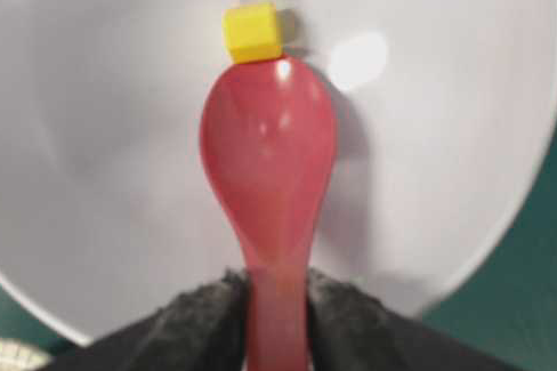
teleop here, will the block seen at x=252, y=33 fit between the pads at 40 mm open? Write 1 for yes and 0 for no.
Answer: 1
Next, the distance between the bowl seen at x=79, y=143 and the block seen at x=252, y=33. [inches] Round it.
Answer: ~2 in
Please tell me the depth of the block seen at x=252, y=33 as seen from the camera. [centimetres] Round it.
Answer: ~20 cm
